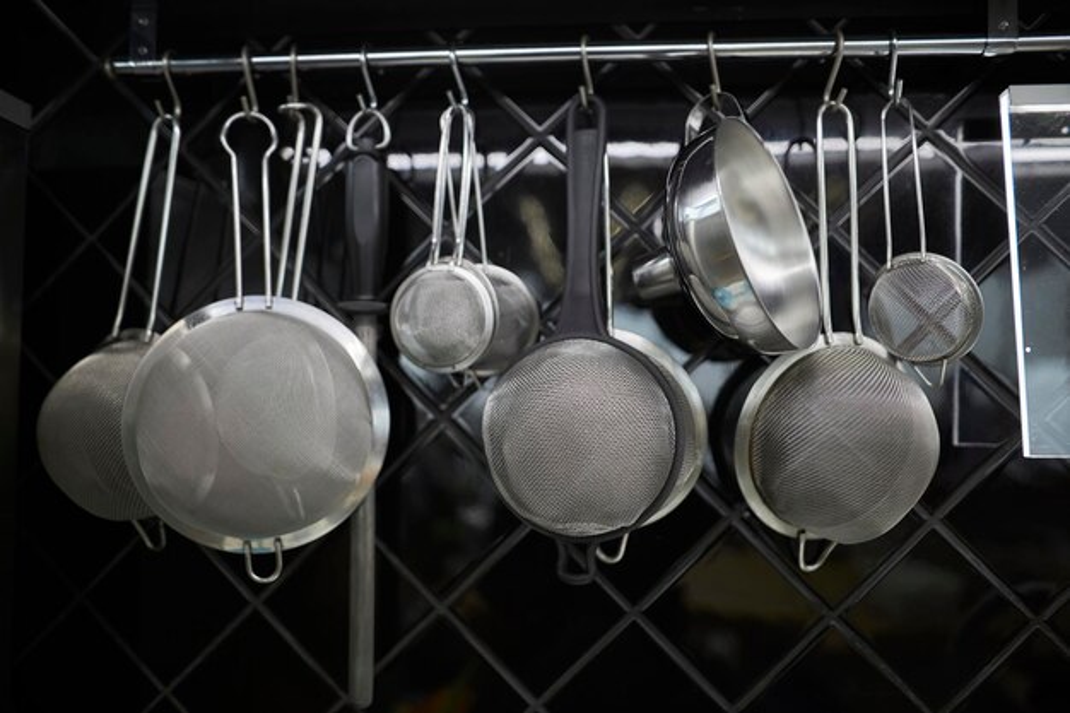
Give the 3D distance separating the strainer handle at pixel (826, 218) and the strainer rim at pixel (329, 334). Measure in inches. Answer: I'd say 17.9in.
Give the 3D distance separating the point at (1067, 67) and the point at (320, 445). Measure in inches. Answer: I'd say 29.0in.
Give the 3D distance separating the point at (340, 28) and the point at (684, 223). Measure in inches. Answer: I'd say 15.2in.
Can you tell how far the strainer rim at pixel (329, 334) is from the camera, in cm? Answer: 110.6cm, roughly.
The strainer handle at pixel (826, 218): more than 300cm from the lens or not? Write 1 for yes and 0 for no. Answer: 0
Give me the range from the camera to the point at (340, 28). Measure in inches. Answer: 46.8in, roughly.
